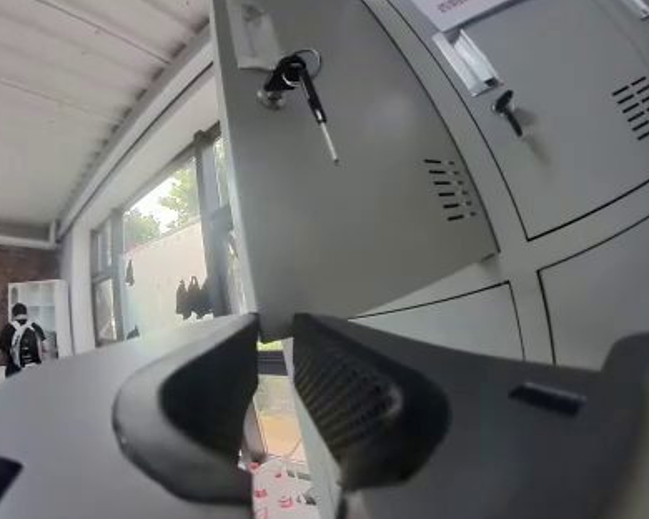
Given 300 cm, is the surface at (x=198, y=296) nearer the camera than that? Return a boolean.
true
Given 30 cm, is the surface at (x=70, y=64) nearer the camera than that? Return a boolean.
false
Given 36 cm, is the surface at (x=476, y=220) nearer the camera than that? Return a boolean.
true
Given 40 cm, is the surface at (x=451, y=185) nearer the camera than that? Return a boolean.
true
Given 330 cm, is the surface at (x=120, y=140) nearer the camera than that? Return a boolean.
true
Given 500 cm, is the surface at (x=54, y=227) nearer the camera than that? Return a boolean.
true
